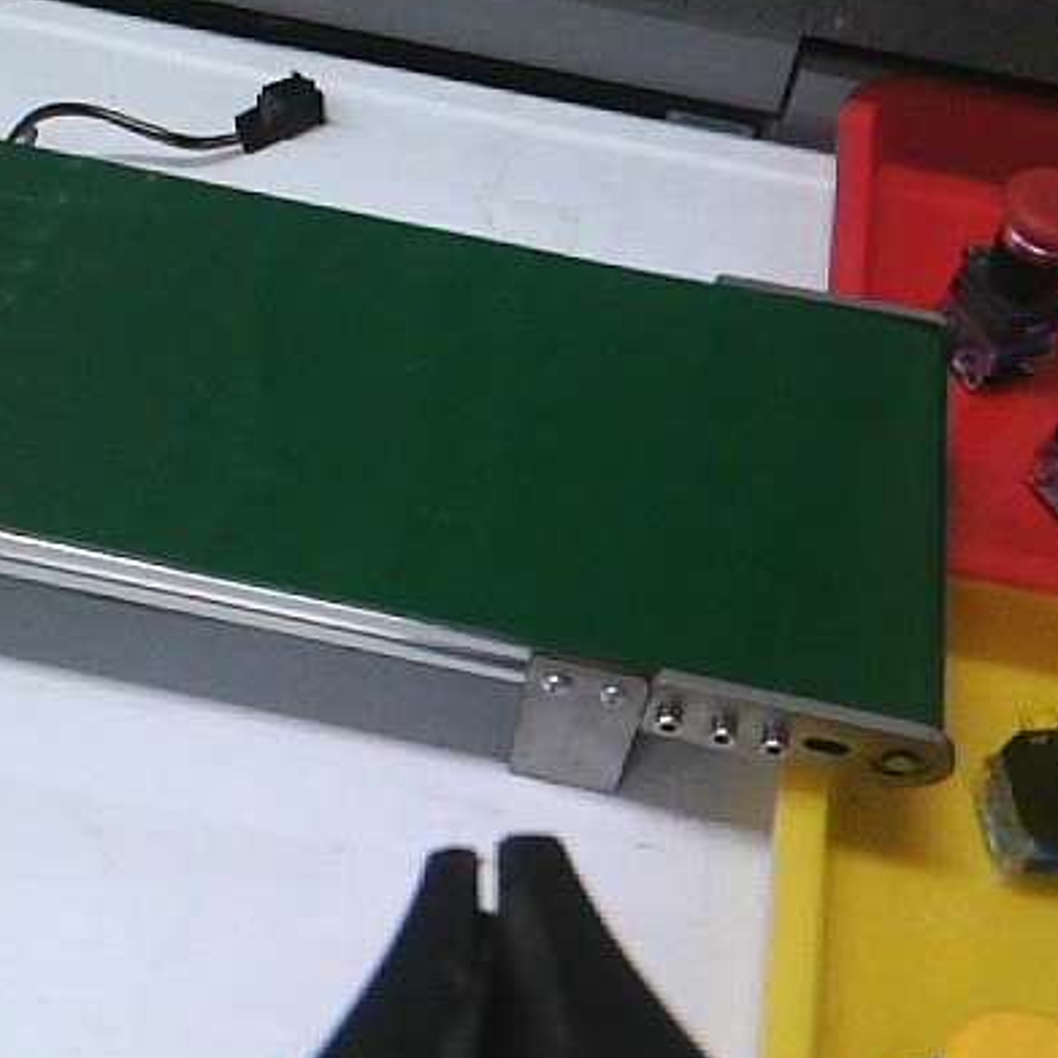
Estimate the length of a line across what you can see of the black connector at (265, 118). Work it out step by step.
True span ≈ 4.0 cm
Edge pixels: (236, 133), (319, 92)
Span in pixels = √((319 − 236)² + (133 − 92)²) = 93 px
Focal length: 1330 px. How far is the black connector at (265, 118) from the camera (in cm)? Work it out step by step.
Distance from the camera = focal length × true span / span in pixels = 1330 × 4.0 / 93 = 57.2 cm
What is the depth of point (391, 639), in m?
0.36
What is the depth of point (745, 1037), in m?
0.37
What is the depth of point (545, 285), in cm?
42.6
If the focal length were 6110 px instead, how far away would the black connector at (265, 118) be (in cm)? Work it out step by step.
Distance from the camera = focal length × true span / span in pixels = 6110 × 4.0 / 93 = 262.8 cm
